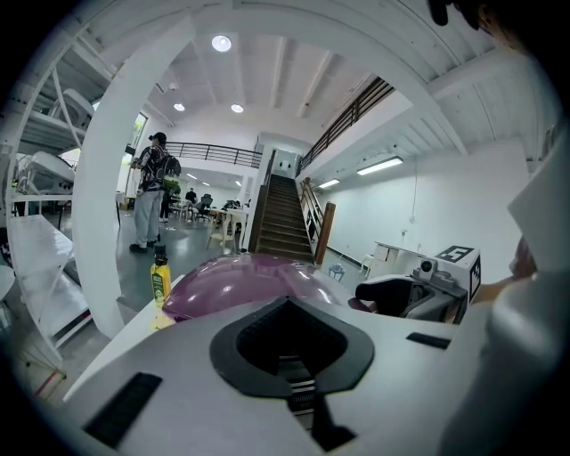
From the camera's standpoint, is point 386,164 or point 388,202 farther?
point 388,202

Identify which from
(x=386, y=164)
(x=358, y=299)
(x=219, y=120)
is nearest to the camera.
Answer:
(x=358, y=299)

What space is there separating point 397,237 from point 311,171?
3.234 metres

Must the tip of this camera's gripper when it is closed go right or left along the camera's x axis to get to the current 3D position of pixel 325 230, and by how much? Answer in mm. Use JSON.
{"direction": "right", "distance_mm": 830}

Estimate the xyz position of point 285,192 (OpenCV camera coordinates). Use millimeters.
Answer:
(36, -1398, 4940)

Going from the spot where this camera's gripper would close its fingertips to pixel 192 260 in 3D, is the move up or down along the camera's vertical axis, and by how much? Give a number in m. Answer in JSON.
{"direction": "down", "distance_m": 0.390}

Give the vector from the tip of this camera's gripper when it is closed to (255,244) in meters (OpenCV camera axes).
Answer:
(-0.564, 0.223, 2.400)

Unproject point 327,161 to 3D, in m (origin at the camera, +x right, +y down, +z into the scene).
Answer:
(1.071, -1.715, 3.074)

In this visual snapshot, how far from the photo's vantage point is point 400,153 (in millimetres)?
1969

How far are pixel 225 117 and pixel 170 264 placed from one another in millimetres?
7234

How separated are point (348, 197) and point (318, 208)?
1.501 m

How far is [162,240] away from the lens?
2093 millimetres

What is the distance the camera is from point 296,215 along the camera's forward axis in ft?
13.248

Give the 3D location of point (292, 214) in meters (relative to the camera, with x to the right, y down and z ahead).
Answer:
(0.243, -0.475, 4.009)

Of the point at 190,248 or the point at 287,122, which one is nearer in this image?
the point at 190,248

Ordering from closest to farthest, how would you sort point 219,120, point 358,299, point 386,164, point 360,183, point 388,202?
point 358,299 → point 386,164 → point 388,202 → point 360,183 → point 219,120

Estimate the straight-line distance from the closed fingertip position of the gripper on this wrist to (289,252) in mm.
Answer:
2736

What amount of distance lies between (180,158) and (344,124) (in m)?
7.064

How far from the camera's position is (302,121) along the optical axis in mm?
5751

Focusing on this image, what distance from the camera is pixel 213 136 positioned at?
534.3cm

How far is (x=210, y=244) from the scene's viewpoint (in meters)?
2.564

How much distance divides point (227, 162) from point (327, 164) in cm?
470.5

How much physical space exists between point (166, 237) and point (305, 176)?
4.626 meters

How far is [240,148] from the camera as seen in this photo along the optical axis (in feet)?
18.939

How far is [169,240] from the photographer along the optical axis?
85.87 inches

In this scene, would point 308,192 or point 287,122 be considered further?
point 287,122

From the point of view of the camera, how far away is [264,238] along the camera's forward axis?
112.93 inches
